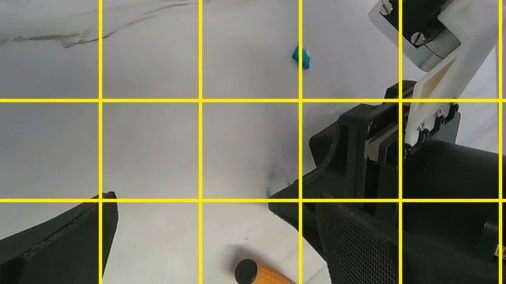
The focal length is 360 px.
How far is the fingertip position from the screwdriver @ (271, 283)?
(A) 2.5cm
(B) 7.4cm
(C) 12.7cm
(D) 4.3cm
C
